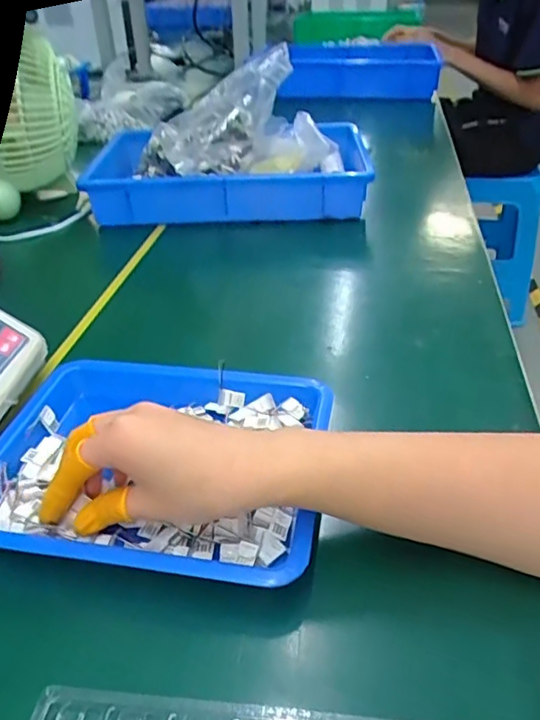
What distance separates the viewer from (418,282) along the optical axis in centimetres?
56.5

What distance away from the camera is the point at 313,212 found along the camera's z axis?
718 millimetres

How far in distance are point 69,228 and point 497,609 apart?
2.224 ft

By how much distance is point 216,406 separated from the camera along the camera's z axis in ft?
1.426

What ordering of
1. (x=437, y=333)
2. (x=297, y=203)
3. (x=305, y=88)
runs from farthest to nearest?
(x=305, y=88) > (x=297, y=203) > (x=437, y=333)

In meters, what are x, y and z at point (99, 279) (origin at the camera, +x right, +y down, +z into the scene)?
(-0.223, -0.105, 0.755)

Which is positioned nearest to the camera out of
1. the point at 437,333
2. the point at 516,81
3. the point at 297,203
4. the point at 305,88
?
the point at 437,333

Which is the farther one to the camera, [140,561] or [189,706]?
[140,561]

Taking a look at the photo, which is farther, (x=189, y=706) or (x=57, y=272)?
(x=57, y=272)

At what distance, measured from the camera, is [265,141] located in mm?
779

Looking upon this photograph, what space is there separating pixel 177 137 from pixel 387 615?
713mm

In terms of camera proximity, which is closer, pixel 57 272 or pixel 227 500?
pixel 227 500

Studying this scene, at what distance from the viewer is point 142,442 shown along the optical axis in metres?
0.302

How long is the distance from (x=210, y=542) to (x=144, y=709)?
91 mm

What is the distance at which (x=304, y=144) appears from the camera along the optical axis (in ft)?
2.660

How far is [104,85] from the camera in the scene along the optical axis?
1.283m

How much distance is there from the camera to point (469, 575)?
0.316 meters

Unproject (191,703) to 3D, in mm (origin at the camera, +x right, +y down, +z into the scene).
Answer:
(-37, 160, 270)

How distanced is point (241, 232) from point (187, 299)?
0.110m

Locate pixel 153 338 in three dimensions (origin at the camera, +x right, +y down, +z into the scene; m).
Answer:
(-0.141, -0.025, 0.697)

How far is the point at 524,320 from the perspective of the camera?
1895 millimetres

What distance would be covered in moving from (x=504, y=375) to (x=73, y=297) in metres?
0.524

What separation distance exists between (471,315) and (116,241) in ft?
1.579
